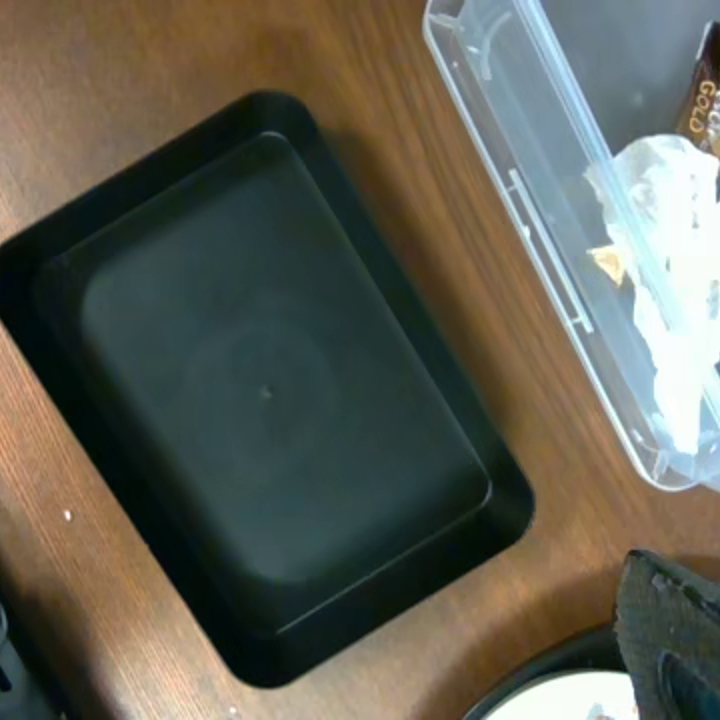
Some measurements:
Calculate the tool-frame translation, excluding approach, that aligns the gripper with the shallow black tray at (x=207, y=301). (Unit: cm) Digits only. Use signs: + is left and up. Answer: 6, -6
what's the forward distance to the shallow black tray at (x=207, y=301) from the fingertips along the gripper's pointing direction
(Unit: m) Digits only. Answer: 0.27
